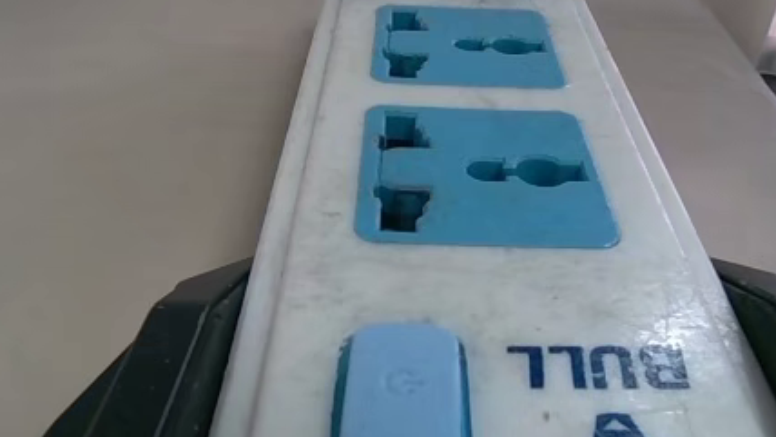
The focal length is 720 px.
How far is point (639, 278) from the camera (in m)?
0.08
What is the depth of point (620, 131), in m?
0.11
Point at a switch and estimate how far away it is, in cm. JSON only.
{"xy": [403, 412], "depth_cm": 6.6}
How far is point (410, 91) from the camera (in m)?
0.12
